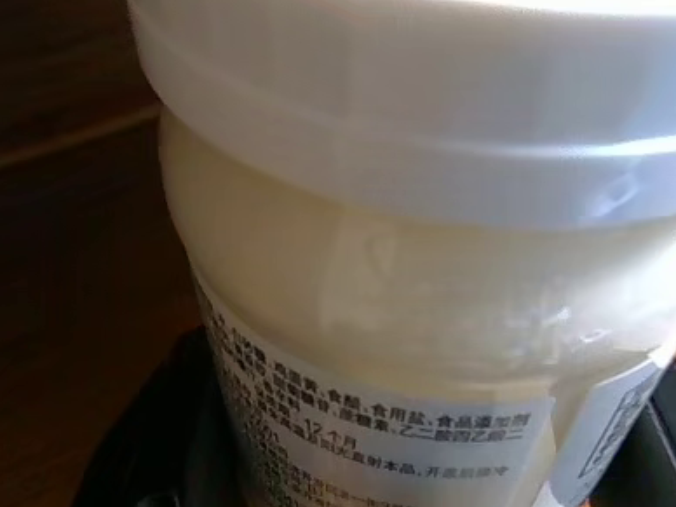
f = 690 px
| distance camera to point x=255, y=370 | 6 cm |
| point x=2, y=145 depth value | 10 cm |
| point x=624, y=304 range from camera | 5 cm |
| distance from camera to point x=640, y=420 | 7 cm |
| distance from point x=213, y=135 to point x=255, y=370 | 2 cm |
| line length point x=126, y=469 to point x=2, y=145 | 6 cm |
